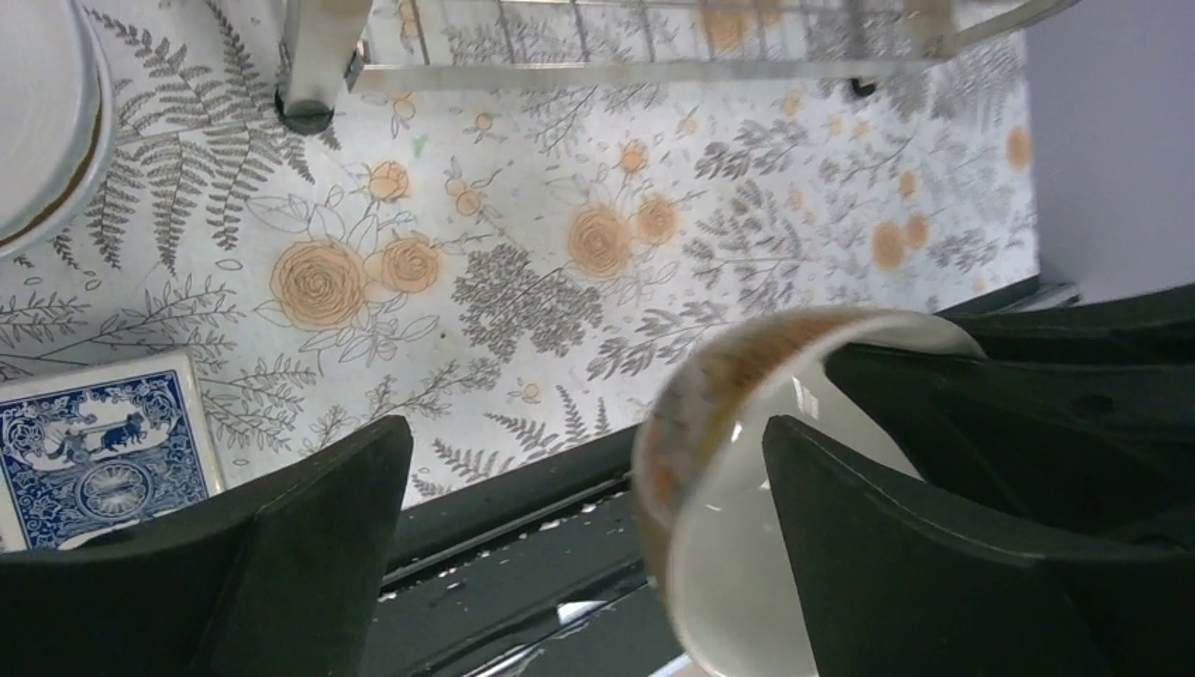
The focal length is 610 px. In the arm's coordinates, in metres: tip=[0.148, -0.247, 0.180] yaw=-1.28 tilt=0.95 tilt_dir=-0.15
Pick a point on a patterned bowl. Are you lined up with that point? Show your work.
Patterned bowl: pixel (748, 380)
Spot straight below the gripper: (414, 369)
Gap right in the image ≈ 0.027 m
Gap up in the image ≈ 0.011 m
Image right, in the arm's axes = (cos(yaw), sin(yaw)) = (cos(-1.28), sin(-1.28)) = (0.287, -0.958)
Image up, in the arm's axes = (-sin(yaw), cos(yaw)) = (0.958, 0.287)
Move = gap right · image right + gap up · image up = 0.027 · (0.287, -0.958) + 0.011 · (0.958, 0.287) = (0.018, -0.023) m
Goal = tip + move = (0.148, -0.247) + (0.018, -0.023) = (0.166, -0.270) m
Length of the move = √(0.018² + (-0.023)²) = 0.029 m
Lined up (within 0.02 m)? 0.029 ≥ 0.02, so no
